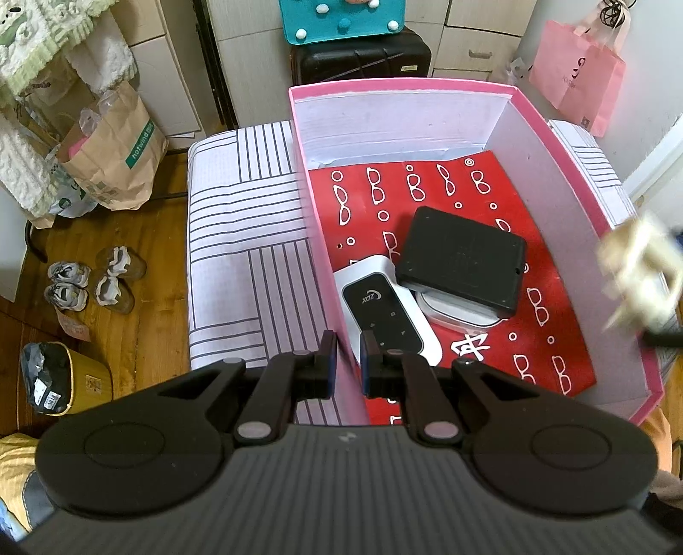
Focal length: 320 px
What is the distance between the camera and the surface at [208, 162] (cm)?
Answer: 30.9 centimetres.
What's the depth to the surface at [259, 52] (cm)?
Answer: 78.6 centimetres.
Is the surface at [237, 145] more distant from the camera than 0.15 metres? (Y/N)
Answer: Y.
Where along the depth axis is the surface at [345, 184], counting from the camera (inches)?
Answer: 11.0 inches.
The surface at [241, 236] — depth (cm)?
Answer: 27.3 centimetres.
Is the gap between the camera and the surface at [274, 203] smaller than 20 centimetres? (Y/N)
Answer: N.
